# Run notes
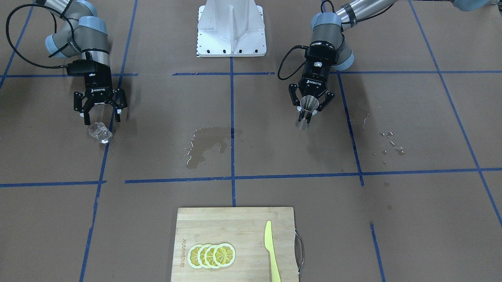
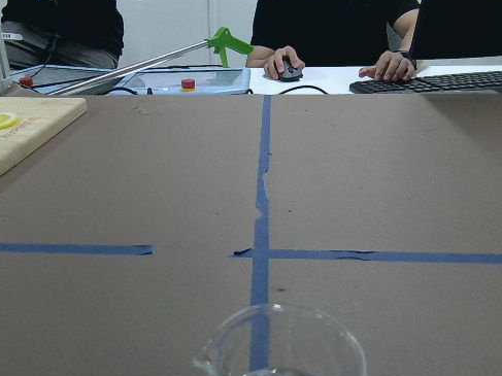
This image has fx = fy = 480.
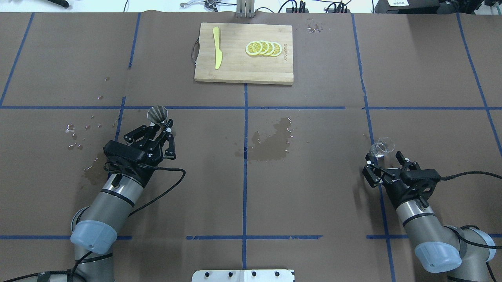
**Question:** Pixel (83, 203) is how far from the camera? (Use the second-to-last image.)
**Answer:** 14.8 inches

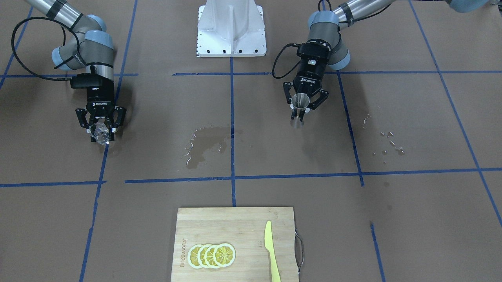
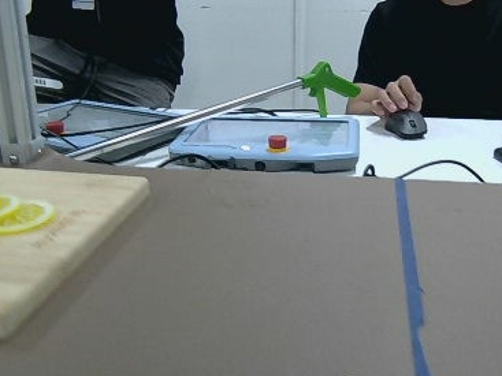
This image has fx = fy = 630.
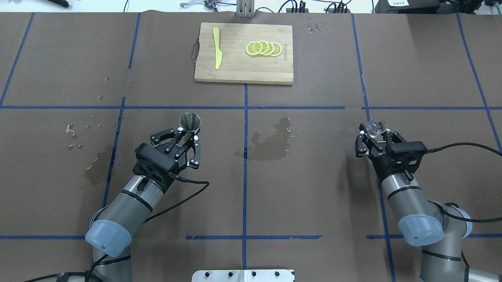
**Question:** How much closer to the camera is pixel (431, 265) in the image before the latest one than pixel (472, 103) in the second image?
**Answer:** 6.9 inches

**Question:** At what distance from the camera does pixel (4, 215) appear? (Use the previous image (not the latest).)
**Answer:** 19.2 inches

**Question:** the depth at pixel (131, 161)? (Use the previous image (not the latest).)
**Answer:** 39.7 inches

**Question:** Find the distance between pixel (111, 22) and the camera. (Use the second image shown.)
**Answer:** 65.8 inches

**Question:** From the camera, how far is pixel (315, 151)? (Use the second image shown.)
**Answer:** 18.9 inches

